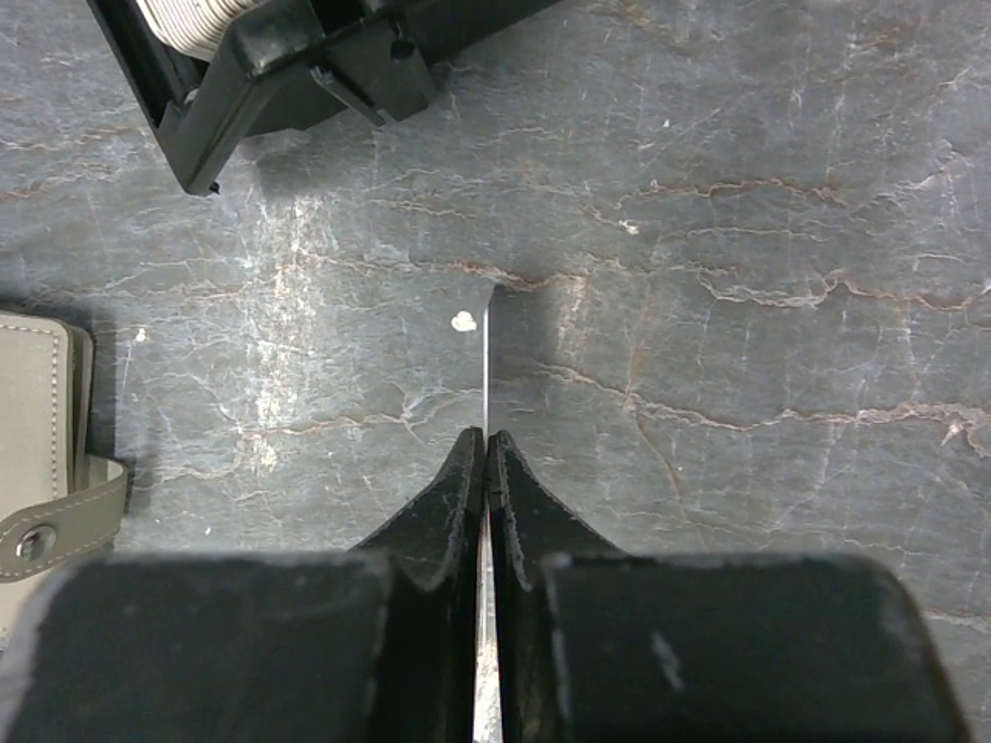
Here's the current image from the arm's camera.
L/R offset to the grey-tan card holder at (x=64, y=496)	13 centimeters left
